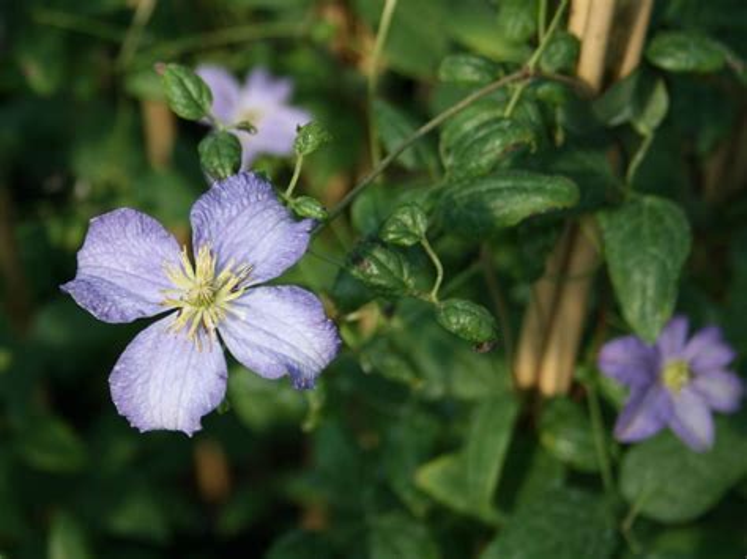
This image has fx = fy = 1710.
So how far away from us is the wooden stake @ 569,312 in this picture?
20.0in
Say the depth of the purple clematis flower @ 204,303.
16.9in
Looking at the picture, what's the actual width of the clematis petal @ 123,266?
1.1in
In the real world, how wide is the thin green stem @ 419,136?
0.1in
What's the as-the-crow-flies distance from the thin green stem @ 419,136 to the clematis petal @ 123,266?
3.4in
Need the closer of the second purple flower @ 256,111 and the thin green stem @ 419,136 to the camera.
The thin green stem
